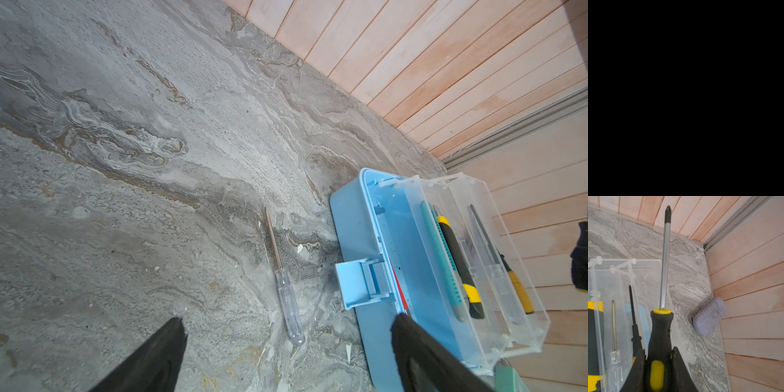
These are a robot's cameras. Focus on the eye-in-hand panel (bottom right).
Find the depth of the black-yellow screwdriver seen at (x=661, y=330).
8.1 centimetres
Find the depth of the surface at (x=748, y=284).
45.5 centimetres
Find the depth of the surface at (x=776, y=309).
39.6 centimetres
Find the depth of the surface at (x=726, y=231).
51.2 centimetres
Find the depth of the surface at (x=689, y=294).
40.5 centimetres
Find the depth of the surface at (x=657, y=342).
8.0 centimetres
